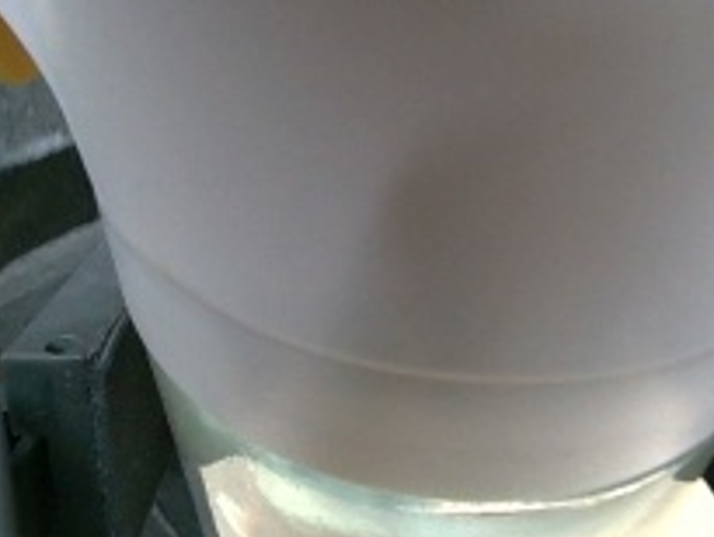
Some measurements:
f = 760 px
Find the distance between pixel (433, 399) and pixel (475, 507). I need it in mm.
15 millimetres
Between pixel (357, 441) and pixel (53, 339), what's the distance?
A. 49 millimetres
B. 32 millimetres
B.
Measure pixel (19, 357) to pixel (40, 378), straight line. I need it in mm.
3 millimetres
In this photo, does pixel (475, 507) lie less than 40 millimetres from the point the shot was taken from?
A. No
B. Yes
A.
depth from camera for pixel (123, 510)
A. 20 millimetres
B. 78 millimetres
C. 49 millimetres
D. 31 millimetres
B.
